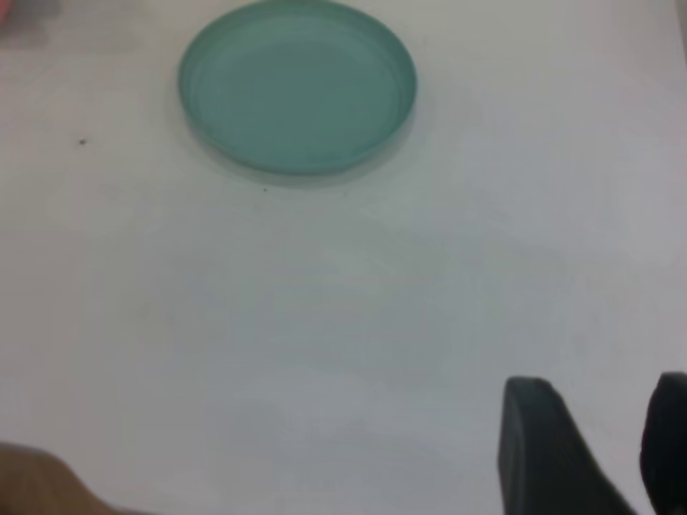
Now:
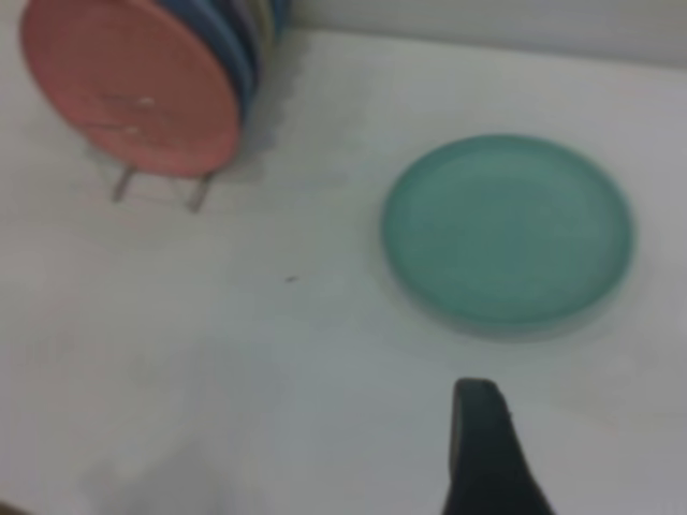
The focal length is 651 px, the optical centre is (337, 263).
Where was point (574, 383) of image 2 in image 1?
[364, 217]
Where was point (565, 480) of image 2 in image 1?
[357, 295]
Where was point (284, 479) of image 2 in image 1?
[87, 326]
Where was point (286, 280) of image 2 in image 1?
[77, 142]
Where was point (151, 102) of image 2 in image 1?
out of view
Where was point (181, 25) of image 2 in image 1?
out of view
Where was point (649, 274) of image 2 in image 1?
[425, 124]
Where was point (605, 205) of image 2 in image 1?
[387, 67]
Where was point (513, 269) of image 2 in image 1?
[308, 124]
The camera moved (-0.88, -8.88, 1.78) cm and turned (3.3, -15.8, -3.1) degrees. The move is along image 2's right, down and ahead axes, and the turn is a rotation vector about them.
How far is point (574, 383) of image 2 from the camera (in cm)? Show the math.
Match in image 1: (364, 217)
Lens distortion: small
Without the rotation = (364, 217) rotated by (-3.3, 15.8, 3.1) degrees = (552, 260)
Shift in y = 260 − 383 = -123 px
Pixels from centre = 260 − 263 = -3 px
Depth = (focal length × move down − pixels from centre × move ahead) / shift = (651 × (-8.88) − (-3) × 1.78) / (-123) = (-5780.88 − (-5.34)) / (-123) = -5775.54 / (-123) = 47.0 cm
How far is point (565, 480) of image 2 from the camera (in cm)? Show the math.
Match in image 1: (357, 295)
Lens distortion: small
Without the rotation = (357, 295) rotated by (-3.3, 15.8, 3.1) degrees = (541, 342)
Shift in y = 342 − 480 = -138 px
Pixels from centre = 342 − 263 = 79 px
Depth = (focal length × move down − pixels from centre × move ahead) / shift = (651 × (-8.88) − 79 × 1.78) / (-138) = (-5780.88 − 140.62) / (-138) = -5921.5 / (-138) = 42.9 cm
